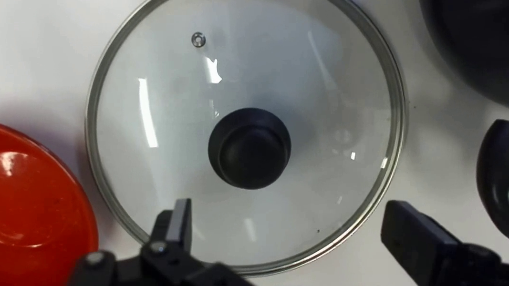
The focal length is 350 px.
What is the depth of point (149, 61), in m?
0.26
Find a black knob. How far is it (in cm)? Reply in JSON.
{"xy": [250, 146], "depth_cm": 23.1}
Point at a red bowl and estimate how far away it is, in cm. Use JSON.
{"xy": [6, 228], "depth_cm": 29.9}
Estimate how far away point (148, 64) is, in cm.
26.3
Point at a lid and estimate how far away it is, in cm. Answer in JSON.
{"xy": [246, 111], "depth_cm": 24.7}
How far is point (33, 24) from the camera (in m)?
0.25
